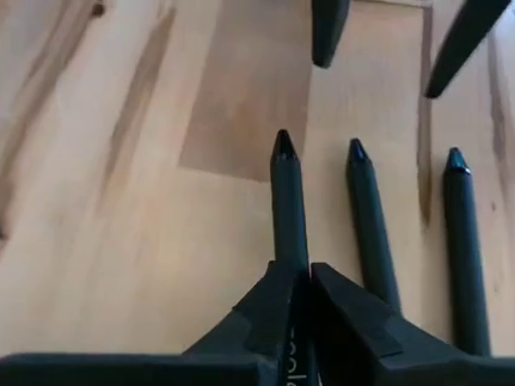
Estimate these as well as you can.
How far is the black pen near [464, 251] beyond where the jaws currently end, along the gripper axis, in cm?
Roughly 2.2 cm.
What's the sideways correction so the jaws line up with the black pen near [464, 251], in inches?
Should be 2.3 in to the right.
